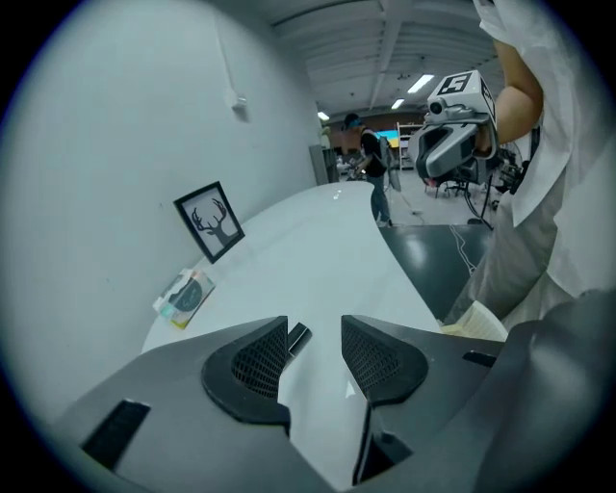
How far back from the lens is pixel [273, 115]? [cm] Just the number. 81.7
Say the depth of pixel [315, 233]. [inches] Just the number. 15.6
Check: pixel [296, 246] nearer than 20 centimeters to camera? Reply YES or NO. NO
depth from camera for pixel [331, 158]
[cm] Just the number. 185.2
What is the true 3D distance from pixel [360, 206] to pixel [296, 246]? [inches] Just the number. 10.6
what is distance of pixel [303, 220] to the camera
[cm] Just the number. 48.9
